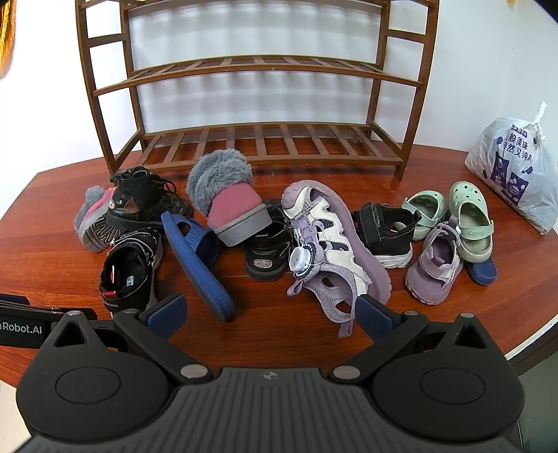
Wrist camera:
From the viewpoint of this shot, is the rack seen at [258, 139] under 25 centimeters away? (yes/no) no
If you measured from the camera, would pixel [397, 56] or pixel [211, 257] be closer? pixel [211, 257]
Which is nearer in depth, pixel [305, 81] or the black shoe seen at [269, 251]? black shoe seen at [269, 251]
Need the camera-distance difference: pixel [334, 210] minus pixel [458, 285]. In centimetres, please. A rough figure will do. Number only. -5
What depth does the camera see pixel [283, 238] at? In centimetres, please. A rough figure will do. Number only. 34
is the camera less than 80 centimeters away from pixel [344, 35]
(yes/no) yes
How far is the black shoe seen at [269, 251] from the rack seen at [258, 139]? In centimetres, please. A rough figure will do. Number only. 36
